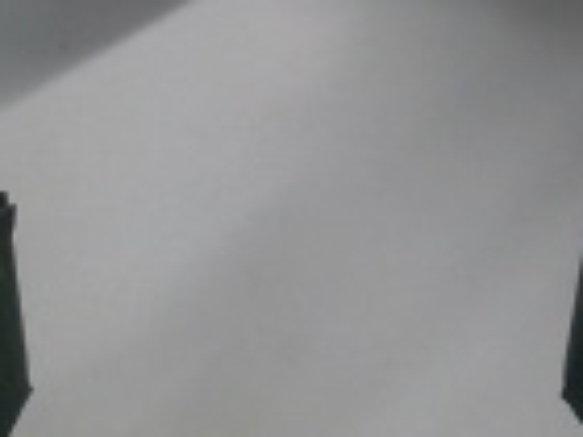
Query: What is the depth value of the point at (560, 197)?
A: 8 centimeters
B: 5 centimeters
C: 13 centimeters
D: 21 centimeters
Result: D
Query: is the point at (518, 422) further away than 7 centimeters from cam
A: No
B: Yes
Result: B
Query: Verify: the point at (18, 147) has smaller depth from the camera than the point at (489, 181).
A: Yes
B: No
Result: A
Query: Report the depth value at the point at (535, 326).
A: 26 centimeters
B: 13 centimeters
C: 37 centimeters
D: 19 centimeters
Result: D
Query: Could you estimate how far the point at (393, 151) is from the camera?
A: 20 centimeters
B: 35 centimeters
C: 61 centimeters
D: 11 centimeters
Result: A
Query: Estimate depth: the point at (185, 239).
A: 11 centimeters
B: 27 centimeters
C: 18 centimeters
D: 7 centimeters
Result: C
